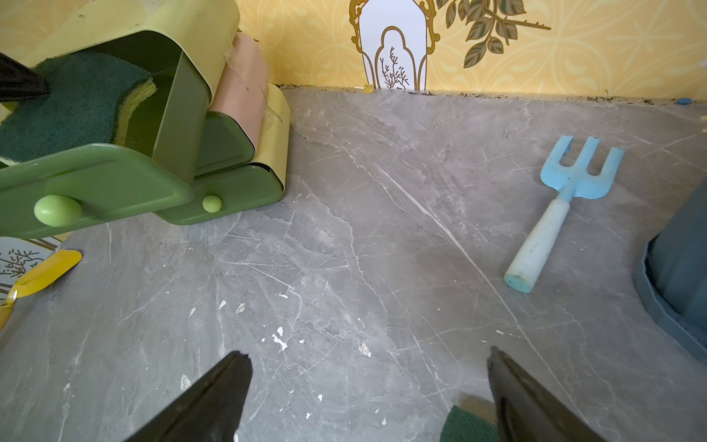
If the camera were centred on the round knob at [212, 203] and should pan to centre the sponge at [99, 86], which pan direction would be an error, left or right?
Right.
Which side of the round knob at [212, 203] needs a block so the sponge at [99, 86] can't slide sideways into it, left or right, from the camera's view?
Left.
